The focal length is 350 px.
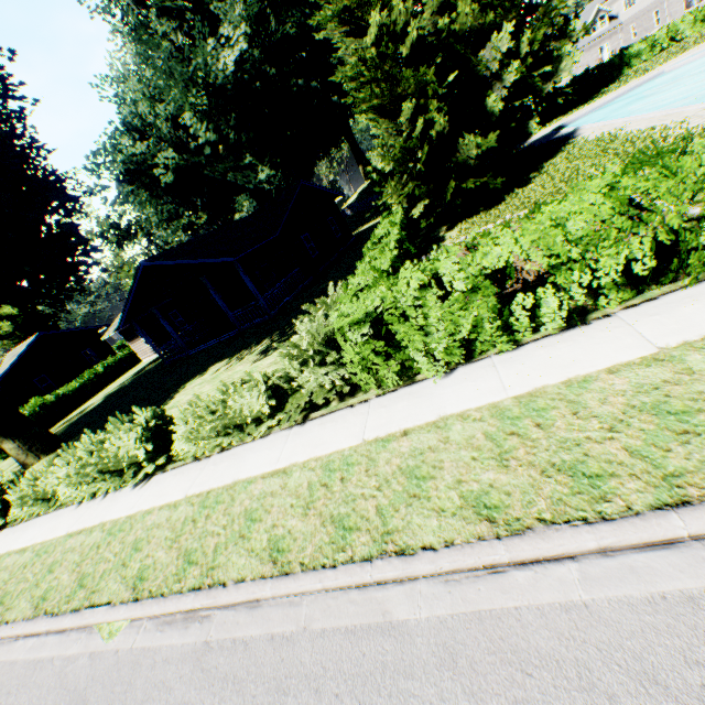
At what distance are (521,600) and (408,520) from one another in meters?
1.30

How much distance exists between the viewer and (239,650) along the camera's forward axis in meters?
3.74

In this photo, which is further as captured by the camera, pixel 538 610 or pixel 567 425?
pixel 567 425

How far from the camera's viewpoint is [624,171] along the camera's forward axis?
16.3 feet

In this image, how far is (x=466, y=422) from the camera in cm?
474

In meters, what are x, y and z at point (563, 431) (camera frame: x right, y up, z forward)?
(2.32, -0.87, 3.87)

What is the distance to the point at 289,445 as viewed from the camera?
21.6ft

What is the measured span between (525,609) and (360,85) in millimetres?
16575

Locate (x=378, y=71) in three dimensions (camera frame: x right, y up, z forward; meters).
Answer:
(0.93, 10.12, 12.68)

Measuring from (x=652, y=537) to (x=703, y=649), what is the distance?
0.71m

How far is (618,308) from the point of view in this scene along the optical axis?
515 centimetres

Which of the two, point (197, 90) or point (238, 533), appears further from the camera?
point (197, 90)

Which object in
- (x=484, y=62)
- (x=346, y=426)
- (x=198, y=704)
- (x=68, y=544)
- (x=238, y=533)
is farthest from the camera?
(x=484, y=62)

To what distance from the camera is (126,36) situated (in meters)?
31.9

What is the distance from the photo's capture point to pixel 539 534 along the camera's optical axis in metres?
3.11

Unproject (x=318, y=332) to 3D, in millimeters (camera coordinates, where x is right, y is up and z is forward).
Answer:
(-760, 461, 7973)

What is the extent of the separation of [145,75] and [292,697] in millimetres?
39394

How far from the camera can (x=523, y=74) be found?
27.1 meters

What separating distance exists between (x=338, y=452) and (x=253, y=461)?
209 centimetres

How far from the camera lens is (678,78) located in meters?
23.0

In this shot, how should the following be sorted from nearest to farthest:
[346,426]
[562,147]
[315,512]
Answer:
[315,512], [346,426], [562,147]

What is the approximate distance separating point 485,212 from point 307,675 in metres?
15.6

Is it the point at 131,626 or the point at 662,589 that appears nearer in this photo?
the point at 662,589
